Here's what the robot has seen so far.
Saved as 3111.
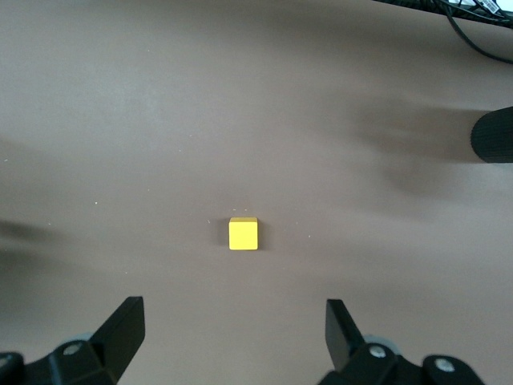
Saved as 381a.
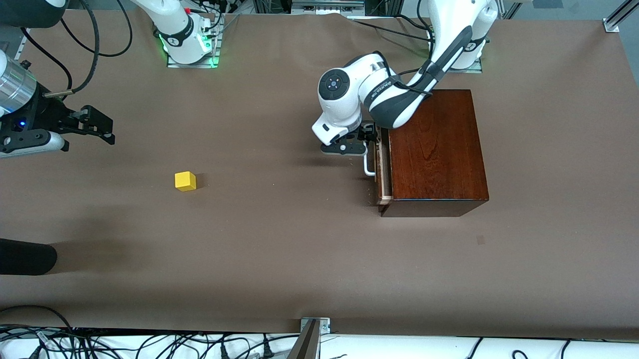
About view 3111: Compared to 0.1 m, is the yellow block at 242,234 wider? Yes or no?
no
